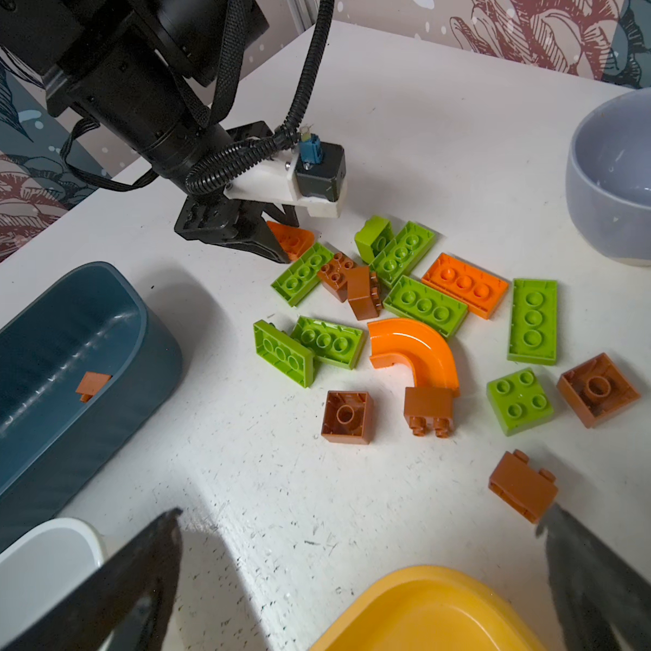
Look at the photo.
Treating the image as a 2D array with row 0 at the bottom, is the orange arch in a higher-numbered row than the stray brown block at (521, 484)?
yes

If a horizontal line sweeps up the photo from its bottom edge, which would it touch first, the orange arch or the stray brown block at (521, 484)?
the stray brown block

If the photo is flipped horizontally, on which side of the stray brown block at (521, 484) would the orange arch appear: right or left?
right

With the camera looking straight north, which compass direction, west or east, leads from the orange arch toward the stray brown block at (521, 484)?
east

